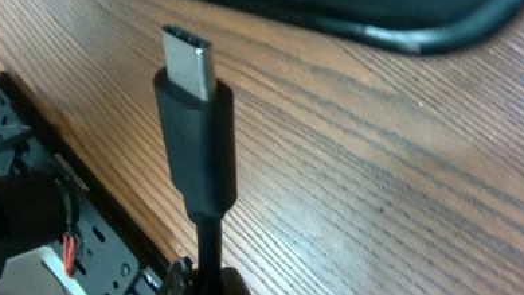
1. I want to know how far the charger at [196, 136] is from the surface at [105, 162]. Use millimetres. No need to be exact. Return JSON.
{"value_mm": 308}
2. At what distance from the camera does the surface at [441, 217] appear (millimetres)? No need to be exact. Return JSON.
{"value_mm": 246}
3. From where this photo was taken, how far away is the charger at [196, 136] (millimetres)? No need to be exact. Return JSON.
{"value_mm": 76}
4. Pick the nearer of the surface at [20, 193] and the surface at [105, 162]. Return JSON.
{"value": "surface at [20, 193]"}
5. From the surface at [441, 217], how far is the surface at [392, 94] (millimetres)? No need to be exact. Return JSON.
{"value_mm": 71}
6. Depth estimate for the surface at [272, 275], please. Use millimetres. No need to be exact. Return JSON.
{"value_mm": 299}
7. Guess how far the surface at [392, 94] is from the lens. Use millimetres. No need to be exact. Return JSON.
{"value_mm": 248}
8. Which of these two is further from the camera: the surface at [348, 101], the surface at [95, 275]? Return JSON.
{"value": "surface at [95, 275]"}
